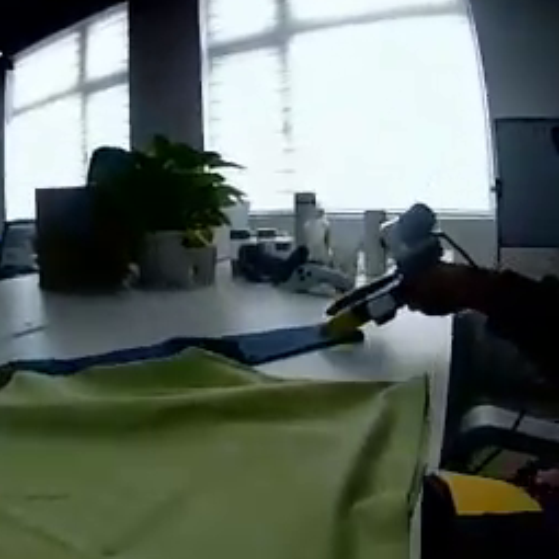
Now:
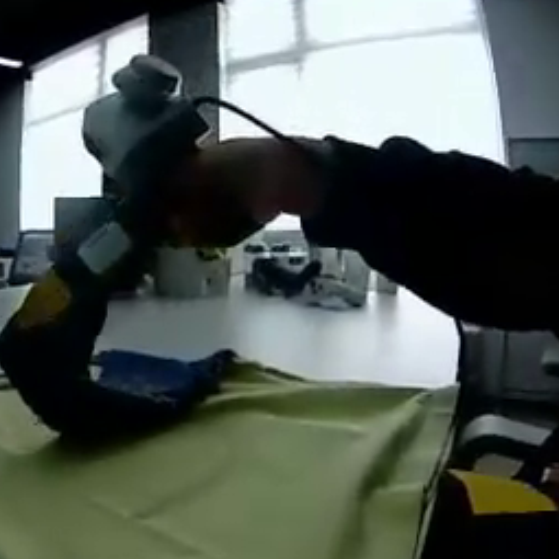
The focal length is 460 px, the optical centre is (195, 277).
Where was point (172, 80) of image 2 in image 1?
moved
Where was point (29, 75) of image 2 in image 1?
[10, 65]
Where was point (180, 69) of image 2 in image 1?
[162, 54]
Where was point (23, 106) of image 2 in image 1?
[4, 96]
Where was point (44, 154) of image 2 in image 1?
[27, 144]
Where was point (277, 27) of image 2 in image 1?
[259, 10]
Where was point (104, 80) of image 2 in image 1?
[85, 66]
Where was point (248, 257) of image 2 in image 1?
[234, 244]
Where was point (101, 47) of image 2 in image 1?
[82, 34]
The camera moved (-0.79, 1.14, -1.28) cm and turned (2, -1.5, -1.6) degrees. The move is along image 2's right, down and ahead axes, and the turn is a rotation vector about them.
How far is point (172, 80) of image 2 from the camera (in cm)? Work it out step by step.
In image 1: it moved, so can't triangulate
Depth by eye ≈ 28.5 cm
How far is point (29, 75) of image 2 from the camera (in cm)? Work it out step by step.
In image 1: (10, 65)
Lens distortion: too large to triangulate
Depth by eye ≈ 421.0 cm
